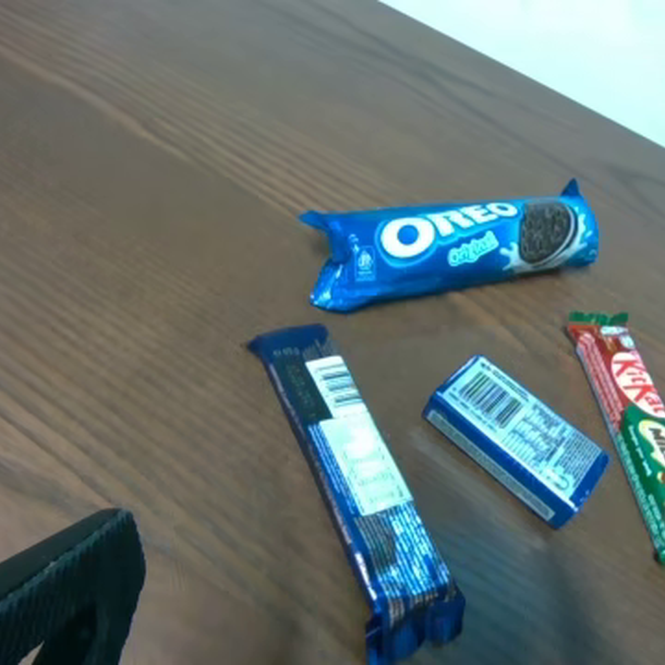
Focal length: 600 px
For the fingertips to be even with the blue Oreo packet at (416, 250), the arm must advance 215 mm.
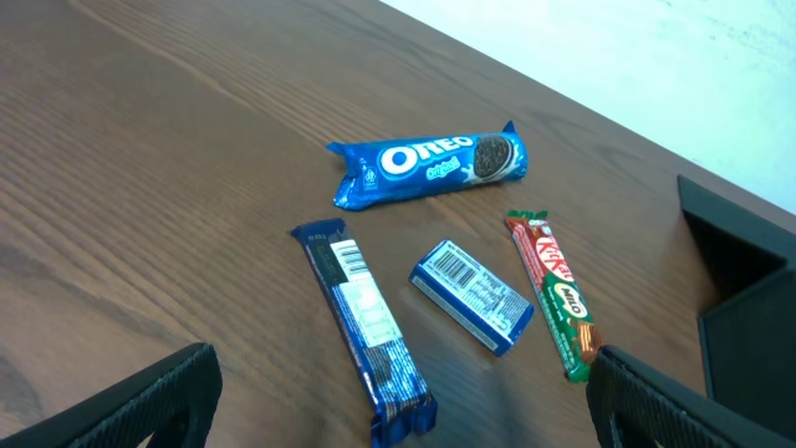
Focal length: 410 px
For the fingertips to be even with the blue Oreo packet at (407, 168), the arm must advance 216 mm.
